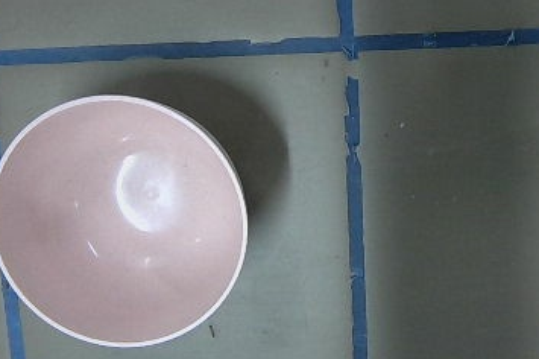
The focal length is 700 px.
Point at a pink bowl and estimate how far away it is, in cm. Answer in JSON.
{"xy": [117, 213], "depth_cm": 46.1}
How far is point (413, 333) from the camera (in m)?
0.485
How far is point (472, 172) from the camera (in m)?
0.465
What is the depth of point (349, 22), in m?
0.449
